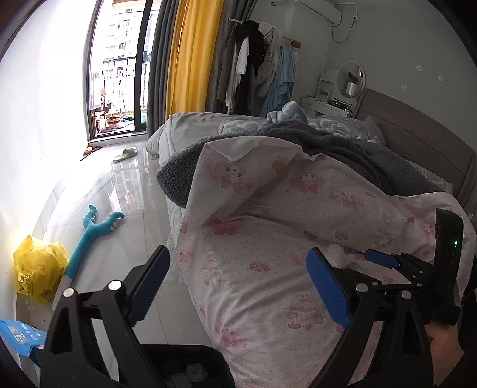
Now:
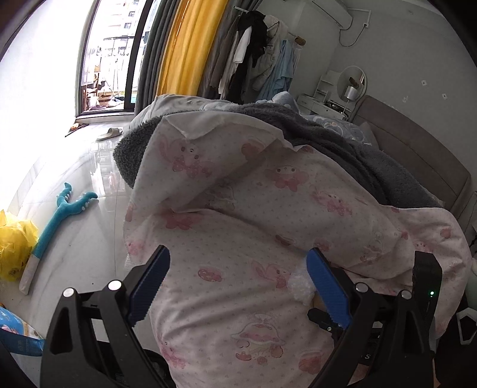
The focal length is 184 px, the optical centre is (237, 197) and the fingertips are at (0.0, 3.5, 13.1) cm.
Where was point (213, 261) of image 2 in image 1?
[260, 255]
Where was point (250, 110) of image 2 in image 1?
[273, 131]
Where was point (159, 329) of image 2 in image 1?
[218, 319]
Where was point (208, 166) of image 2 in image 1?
[249, 182]
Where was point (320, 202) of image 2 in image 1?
[337, 200]
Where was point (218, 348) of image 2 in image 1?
[274, 322]
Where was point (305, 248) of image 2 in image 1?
[328, 239]
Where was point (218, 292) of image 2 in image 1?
[268, 278]
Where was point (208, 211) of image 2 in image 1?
[248, 217]
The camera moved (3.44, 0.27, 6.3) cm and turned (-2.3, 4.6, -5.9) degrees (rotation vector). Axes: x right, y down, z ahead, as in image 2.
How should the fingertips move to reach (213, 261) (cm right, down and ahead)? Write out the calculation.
In image 1: (260, 255)
Lens distortion: too large to triangulate
Depth: about 21.9 cm
Right of the camera: about -2.9 cm
Down from the camera: about 7.9 cm
From the fingertips = (right, down, depth) - fingertips = (-2.9, 7.9, 21.9) - (0.0, 3.5, 13.1) = (-2.9, 4.4, 8.8) cm
Would closing now pinch that exact spot? no
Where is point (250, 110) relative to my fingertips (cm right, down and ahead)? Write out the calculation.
In image 1: (273, 131)
Lens distortion: too large to triangulate
Depth: about 25.4 cm
Right of the camera: about 2.0 cm
Down from the camera: about -13.1 cm
From the fingertips = (right, down, depth) - fingertips = (2.0, -13.1, 25.4) - (0.0, 3.5, 13.1) = (2.0, -16.6, 12.3) cm
Would closing now pinch that exact spot? no
